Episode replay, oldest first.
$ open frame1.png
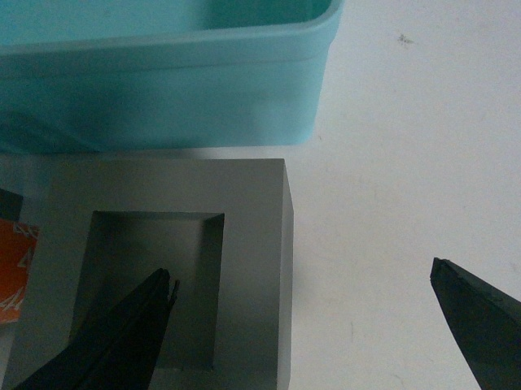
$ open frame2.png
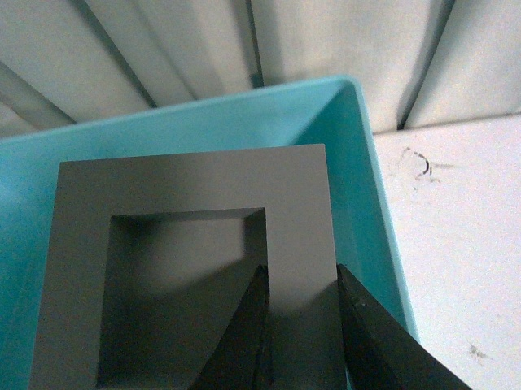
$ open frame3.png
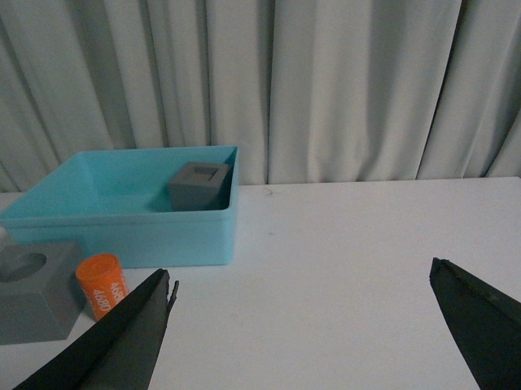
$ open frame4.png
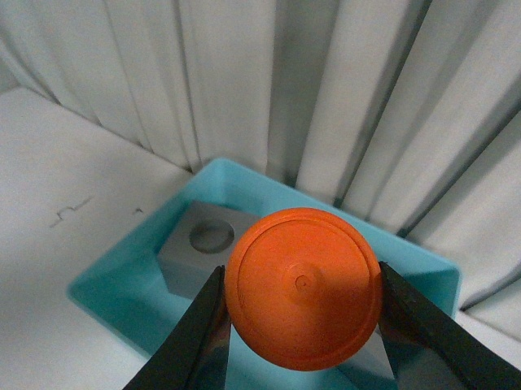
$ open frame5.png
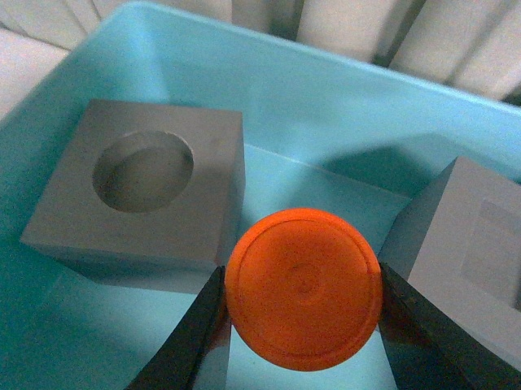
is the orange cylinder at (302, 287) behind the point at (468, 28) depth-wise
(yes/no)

No

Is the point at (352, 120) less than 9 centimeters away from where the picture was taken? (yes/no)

No

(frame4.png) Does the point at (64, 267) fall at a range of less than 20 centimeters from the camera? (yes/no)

No

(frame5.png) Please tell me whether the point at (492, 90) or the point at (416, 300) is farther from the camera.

point at (492, 90)

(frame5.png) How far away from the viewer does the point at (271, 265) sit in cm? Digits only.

9.3

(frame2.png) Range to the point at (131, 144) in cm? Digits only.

24.0

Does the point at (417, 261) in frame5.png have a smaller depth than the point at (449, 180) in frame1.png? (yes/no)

Yes

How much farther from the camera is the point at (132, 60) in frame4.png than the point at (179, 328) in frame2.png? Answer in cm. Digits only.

32.8

